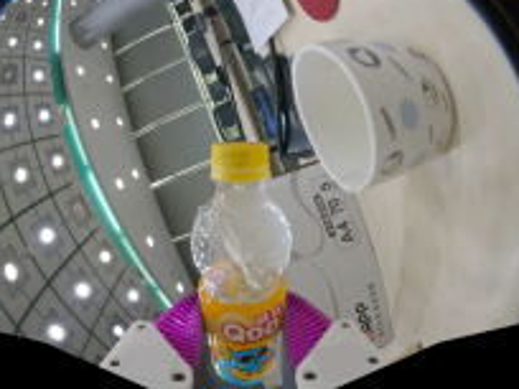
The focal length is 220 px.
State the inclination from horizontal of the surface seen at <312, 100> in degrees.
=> 73 deg.
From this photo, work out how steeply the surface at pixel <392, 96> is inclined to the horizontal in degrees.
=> 89 deg.
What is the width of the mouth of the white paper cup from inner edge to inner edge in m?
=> 0.09 m.
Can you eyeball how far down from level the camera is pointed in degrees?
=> 3 deg.
